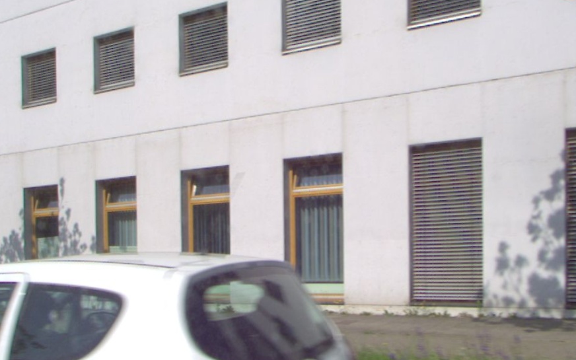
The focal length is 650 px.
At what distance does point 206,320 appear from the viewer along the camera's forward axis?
2.55 meters

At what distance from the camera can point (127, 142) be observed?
52.5 feet

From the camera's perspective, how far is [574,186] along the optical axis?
450 inches

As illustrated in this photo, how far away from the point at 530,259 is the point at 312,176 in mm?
4891

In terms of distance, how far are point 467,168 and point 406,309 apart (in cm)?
281

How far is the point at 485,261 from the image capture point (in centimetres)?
1174

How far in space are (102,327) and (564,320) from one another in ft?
33.2

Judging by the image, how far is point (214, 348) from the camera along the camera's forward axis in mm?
2505

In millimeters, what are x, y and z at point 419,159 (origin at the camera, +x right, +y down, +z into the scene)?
(2502, -349, 12751)

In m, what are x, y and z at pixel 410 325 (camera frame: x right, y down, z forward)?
(2.07, 2.37, 10.91)

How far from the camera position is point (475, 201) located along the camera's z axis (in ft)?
41.1

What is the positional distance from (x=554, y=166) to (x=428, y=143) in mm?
2228

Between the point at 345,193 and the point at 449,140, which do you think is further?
the point at 345,193

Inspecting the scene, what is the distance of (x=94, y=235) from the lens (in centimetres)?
1625

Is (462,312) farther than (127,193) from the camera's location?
No

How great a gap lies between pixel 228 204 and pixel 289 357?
12.3 metres

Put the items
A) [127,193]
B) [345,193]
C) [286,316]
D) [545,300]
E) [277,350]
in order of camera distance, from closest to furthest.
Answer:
[277,350] → [286,316] → [545,300] → [345,193] → [127,193]

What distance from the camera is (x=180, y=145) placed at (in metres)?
15.2

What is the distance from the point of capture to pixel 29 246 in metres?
17.5

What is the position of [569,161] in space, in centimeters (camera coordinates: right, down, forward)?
(477, -26, 1145)

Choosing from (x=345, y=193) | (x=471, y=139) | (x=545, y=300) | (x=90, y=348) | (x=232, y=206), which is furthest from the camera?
(x=232, y=206)

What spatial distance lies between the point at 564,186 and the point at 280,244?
5512mm

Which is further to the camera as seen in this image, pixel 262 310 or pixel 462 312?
pixel 462 312
